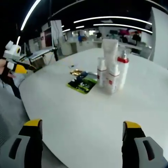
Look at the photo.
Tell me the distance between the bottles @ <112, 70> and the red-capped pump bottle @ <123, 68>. 4 cm
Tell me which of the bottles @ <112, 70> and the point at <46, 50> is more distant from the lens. The point at <46, 50>
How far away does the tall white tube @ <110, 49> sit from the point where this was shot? 22 cm
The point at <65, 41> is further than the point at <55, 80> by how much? 293 cm
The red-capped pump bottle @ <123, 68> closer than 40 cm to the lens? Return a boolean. True
